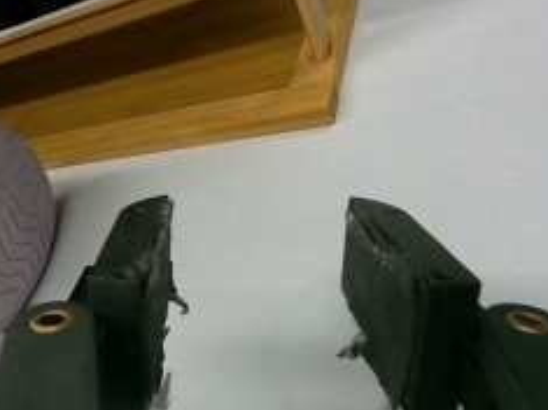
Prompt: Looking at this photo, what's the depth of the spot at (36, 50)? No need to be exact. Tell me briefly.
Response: Maybe 43 centimeters.

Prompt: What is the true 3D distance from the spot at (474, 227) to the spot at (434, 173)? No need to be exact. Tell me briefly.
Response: 3 centimeters

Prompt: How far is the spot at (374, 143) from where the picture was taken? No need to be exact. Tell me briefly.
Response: The spot at (374, 143) sits about 20 centimeters away.

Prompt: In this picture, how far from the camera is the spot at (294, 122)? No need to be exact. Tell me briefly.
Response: It's roughly 21 centimeters from the lens.

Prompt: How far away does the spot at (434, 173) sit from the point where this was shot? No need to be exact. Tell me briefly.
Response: Maybe 18 centimeters.

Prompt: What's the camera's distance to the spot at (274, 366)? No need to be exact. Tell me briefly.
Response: It's roughly 14 centimeters from the lens.

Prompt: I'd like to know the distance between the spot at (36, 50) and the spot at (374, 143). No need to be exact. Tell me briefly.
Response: 36 centimeters or so.

